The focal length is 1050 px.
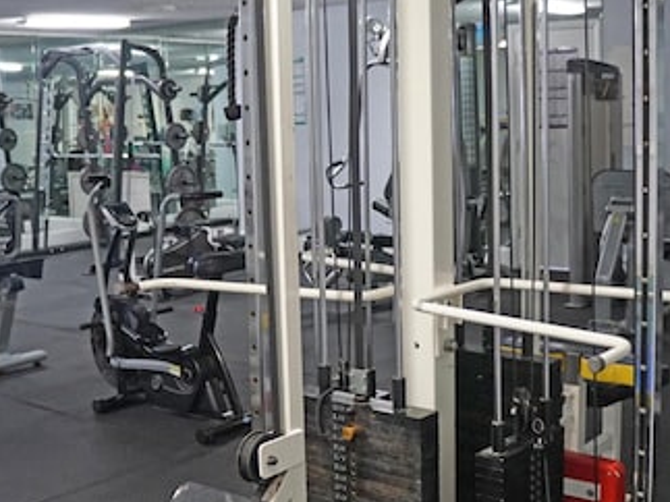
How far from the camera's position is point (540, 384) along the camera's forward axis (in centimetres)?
237

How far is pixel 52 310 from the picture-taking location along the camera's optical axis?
7.18 metres

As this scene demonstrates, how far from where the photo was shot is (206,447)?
418 cm

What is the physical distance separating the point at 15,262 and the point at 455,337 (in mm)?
3852

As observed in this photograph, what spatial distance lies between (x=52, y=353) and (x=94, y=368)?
1.59 feet

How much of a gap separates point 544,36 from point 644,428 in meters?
0.94

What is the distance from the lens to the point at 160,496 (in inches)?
145

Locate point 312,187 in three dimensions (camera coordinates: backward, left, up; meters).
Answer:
(-2.12, 0.05, 0.13)

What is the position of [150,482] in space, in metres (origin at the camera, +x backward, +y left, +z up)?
(-3.83, 0.65, -0.82)

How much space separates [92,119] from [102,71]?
23.0 inches

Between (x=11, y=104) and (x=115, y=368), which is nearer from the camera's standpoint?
(x=115, y=368)

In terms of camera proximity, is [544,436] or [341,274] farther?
[341,274]

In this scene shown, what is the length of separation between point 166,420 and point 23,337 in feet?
6.91

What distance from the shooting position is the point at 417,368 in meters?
2.41

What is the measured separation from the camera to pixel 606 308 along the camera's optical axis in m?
5.12

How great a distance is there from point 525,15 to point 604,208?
3.38 metres

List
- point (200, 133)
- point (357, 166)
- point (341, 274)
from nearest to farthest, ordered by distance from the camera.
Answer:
point (357, 166) → point (341, 274) → point (200, 133)

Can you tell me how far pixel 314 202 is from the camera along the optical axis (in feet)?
6.89

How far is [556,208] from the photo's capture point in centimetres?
723

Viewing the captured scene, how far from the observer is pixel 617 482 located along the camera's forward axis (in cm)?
252

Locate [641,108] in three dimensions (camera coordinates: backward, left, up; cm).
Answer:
(-193, -57, 27)

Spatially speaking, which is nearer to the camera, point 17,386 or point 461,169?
point 461,169

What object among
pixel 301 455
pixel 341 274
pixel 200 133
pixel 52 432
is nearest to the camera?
pixel 301 455
